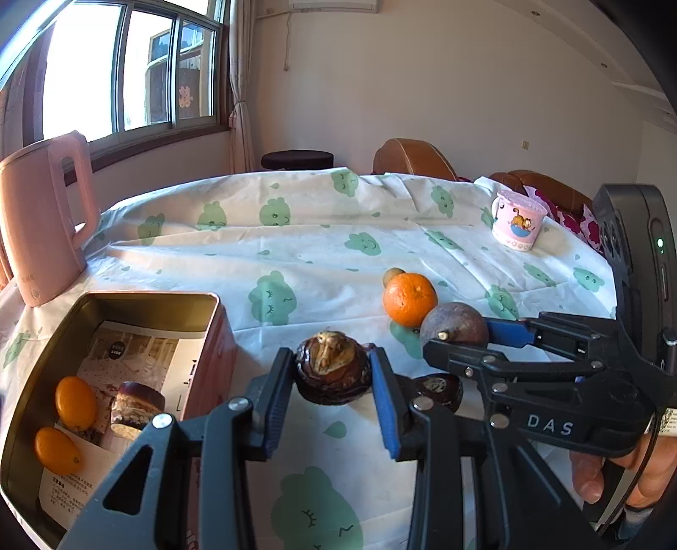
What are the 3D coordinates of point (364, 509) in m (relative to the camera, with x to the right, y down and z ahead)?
(0.018, 0.115, 0.099)

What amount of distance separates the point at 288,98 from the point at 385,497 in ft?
8.742

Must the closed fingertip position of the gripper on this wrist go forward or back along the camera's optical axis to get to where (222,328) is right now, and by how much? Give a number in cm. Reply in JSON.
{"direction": "forward", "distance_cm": 2.3}

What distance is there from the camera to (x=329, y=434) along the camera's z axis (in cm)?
13.6

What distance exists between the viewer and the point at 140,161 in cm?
98.6

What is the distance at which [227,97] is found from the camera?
1626 millimetres

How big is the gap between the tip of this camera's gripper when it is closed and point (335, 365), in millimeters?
24

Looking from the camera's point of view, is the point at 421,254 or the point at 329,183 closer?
the point at 421,254

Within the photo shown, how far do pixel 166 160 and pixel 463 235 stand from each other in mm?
1642

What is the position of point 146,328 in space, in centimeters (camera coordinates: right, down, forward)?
(-16.0, 3.4, 18.2)

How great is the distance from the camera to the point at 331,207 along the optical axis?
14.42 inches

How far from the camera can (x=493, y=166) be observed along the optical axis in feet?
6.796

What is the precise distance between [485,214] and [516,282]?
21.4 centimetres

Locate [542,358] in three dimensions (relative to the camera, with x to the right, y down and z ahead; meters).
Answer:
(0.196, 0.065, 0.175)

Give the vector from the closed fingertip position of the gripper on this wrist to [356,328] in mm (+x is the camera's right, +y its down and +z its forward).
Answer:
(21, -3, 78)

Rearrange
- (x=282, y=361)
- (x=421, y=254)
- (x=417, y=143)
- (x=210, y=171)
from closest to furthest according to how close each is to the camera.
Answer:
(x=282, y=361), (x=421, y=254), (x=417, y=143), (x=210, y=171)

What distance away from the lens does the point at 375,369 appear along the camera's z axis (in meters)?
0.104

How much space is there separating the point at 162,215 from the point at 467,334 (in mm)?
400

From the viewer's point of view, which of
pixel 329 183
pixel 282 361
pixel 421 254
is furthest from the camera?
pixel 329 183

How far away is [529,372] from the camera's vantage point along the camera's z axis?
8.8 centimetres

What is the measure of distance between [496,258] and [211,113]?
2300mm

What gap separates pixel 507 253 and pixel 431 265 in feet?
0.588

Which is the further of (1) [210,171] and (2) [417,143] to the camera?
(1) [210,171]

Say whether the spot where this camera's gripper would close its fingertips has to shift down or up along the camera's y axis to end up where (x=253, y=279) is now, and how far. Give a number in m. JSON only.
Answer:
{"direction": "up", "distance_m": 0.045}

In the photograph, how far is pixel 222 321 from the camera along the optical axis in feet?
0.509

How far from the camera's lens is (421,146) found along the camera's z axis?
4.225 ft

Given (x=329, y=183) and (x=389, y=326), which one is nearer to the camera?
(x=389, y=326)
